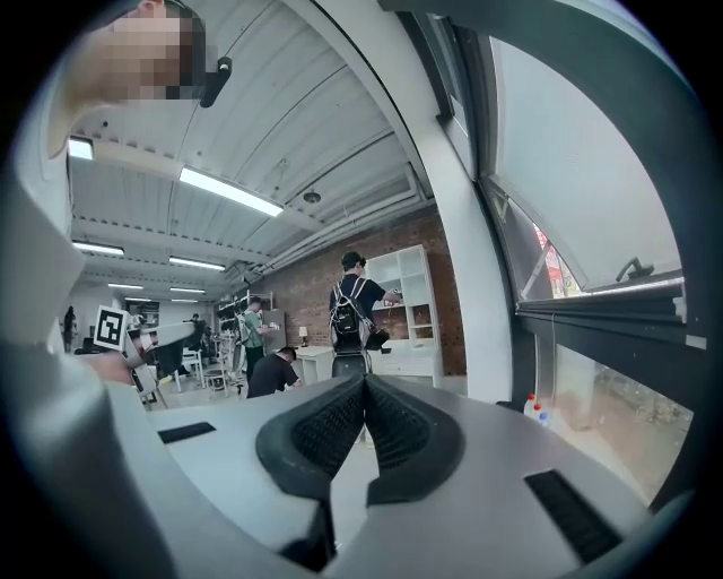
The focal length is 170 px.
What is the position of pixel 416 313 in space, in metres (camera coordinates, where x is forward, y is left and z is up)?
(2.122, -0.676, -0.301)

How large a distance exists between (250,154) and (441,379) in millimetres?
3261

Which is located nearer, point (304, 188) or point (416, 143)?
point (416, 143)

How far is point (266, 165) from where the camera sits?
154.3 cm

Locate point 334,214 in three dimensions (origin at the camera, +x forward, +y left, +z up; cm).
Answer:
(276.7, 50.2, 132.1)

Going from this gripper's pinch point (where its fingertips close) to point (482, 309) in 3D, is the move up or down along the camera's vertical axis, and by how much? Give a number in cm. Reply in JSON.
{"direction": "down", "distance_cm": 4.7}

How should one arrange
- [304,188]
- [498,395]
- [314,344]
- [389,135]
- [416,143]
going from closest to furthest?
[498,395] < [416,143] < [389,135] < [304,188] < [314,344]

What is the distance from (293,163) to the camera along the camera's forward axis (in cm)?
161.3

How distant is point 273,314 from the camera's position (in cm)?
343.1

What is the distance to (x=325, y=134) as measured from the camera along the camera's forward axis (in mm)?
1323

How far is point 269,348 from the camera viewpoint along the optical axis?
122.38 inches

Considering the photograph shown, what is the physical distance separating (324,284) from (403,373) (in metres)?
2.140

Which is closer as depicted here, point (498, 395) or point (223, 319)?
point (498, 395)

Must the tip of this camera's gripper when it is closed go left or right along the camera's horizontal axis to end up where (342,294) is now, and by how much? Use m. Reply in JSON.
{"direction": "left", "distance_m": 0.169}

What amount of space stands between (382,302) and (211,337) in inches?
247.99

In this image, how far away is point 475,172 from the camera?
0.746 m

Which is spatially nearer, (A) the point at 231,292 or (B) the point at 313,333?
(B) the point at 313,333

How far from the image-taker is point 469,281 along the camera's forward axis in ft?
2.779

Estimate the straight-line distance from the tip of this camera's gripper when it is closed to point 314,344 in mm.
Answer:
3299

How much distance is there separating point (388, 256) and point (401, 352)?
3.789 ft

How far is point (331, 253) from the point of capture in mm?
3058

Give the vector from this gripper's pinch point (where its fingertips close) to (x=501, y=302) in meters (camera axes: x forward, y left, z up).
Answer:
(0.641, -0.726, -0.010)

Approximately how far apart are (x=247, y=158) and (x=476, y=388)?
283.1 cm

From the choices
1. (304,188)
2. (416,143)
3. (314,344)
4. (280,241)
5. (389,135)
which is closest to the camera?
(416,143)

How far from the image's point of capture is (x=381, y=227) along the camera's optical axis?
8.374 feet

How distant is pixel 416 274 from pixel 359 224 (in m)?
1.166

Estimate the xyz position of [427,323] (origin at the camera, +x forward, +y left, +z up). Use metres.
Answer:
(2.048, -0.806, -0.424)
